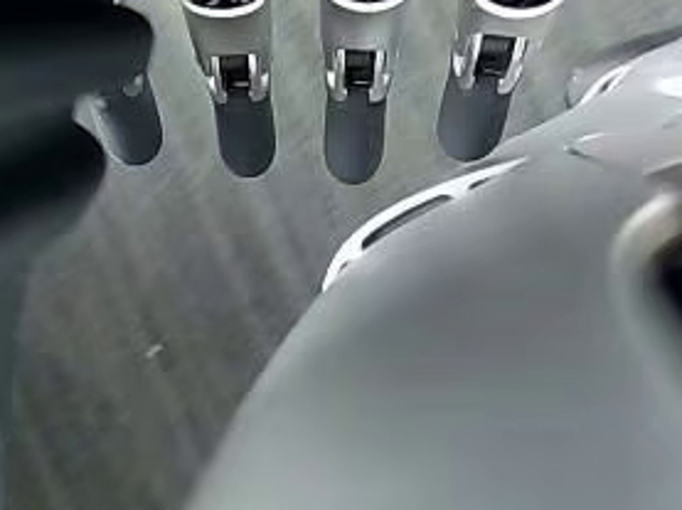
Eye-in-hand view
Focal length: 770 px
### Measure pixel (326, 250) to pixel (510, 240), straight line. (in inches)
approx. 20.6 in

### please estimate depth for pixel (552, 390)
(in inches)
approx. 3.8 in

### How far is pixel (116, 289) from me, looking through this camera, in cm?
approx. 69.9 cm

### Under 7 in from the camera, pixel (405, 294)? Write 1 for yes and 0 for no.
1

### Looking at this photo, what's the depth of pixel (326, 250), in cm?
approx. 65.4 cm

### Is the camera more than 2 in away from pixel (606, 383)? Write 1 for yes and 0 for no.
1

